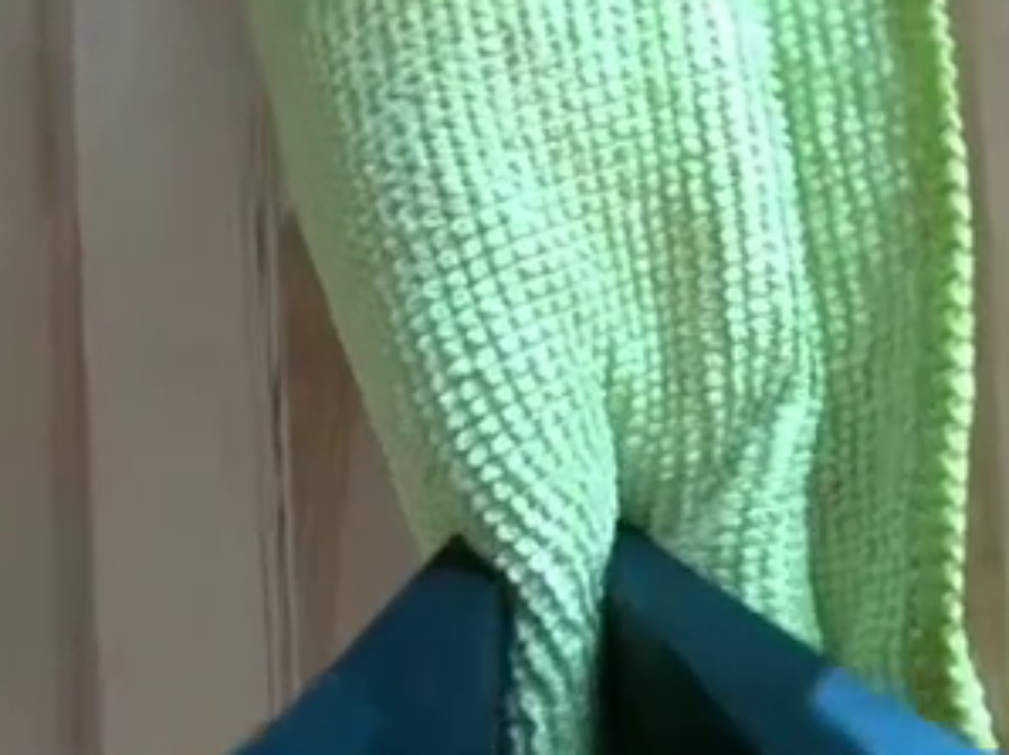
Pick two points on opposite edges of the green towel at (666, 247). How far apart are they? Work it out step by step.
Real size ≈ 5.9 cm
Edges: (339, 321), (967, 180)
Apparent size = √((967 - 339)² + (321 - 180)²) = 644 px
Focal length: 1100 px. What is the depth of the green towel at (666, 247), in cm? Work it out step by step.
Distance from the camera = focal length × real size / apparent size = 1100 × 5.9 / 644 = 10.1 cm
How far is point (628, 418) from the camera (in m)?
0.101
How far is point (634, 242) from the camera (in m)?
0.103
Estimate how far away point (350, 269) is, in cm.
10.8
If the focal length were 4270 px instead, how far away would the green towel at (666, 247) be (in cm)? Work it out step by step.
Distance from the camera = focal length × real size / apparent size = 4270 × 5.9 / 644 = 39.1 cm
